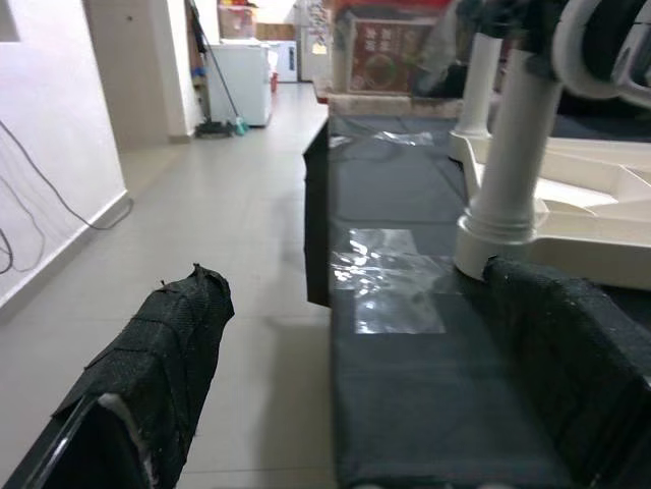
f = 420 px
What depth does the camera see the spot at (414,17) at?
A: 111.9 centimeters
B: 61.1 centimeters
A
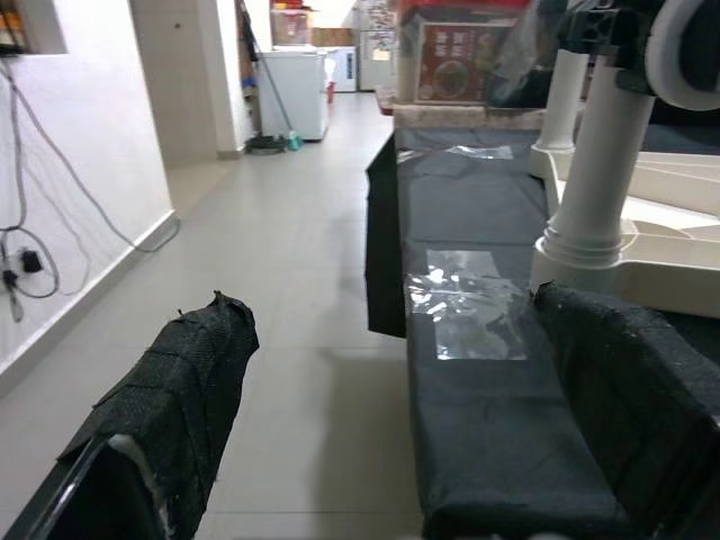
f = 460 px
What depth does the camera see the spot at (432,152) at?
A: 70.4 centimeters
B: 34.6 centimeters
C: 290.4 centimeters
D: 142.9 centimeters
A
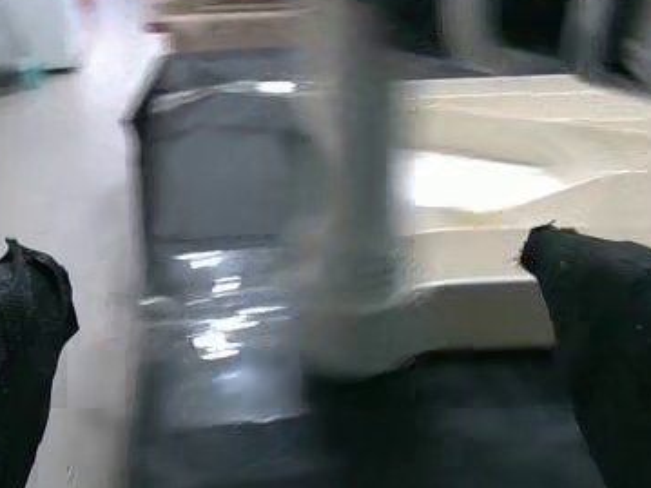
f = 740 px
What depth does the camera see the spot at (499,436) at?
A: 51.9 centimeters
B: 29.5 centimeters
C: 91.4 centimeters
B
